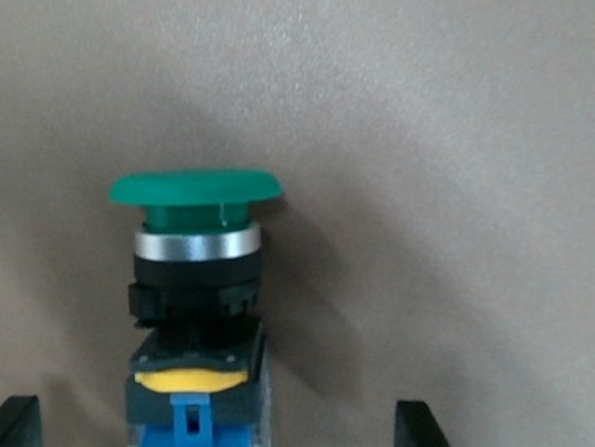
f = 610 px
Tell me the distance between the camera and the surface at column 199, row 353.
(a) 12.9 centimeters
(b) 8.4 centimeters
(a)
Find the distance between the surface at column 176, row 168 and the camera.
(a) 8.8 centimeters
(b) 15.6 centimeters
(b)
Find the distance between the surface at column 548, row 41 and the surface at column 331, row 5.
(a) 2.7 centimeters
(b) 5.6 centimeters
(b)
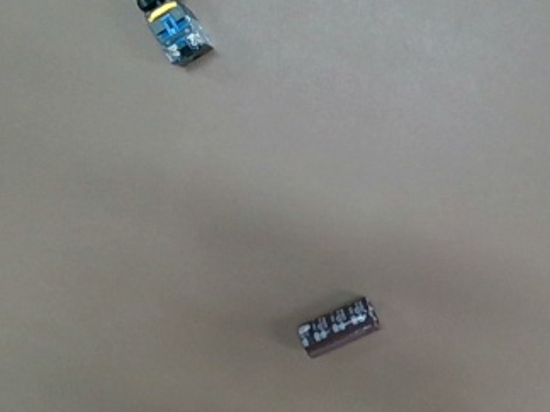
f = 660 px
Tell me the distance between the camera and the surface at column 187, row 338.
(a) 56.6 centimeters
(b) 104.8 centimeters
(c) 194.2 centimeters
(a)
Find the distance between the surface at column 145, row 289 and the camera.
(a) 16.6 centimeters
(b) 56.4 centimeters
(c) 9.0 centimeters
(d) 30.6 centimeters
(b)
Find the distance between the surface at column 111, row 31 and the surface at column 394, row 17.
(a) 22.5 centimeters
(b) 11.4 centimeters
(a)
